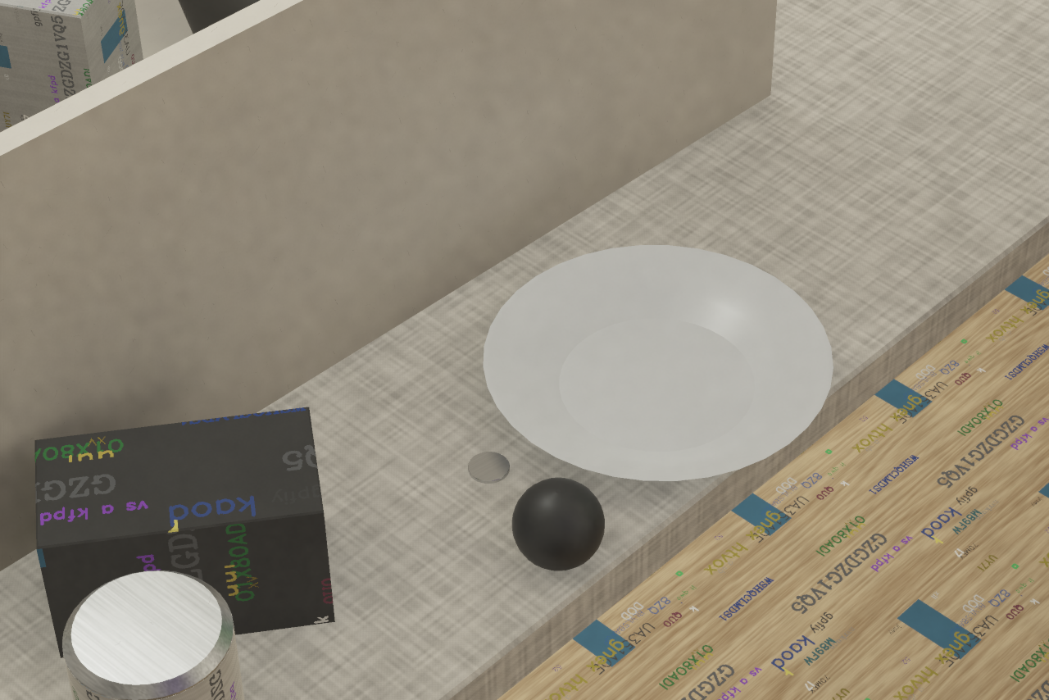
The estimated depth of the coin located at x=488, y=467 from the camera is one hundred fifteen centimetres.
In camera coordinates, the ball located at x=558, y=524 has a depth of one hundred eight centimetres.
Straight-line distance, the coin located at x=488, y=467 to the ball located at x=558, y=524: nine centimetres.
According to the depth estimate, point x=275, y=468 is one hundred six centimetres from the camera.
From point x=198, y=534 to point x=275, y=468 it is five centimetres.
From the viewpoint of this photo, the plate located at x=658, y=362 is one hundred twenty centimetres away.
